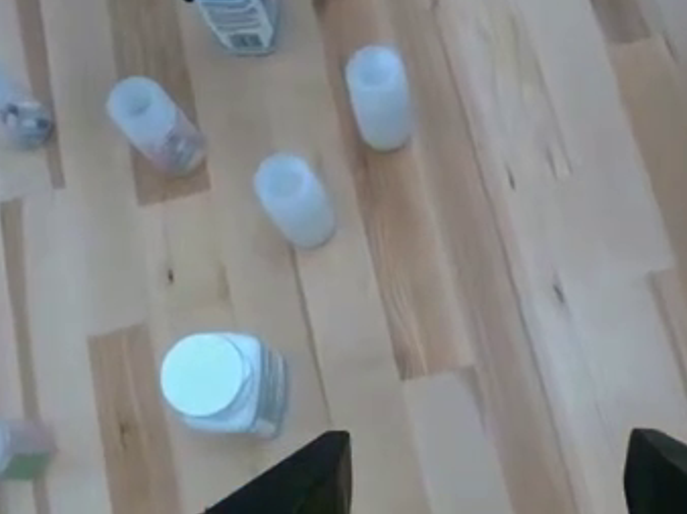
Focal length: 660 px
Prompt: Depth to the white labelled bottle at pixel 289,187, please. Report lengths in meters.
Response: The depth is 0.342 meters.

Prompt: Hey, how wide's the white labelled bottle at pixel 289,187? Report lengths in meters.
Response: I'd put it at 0.032 meters.

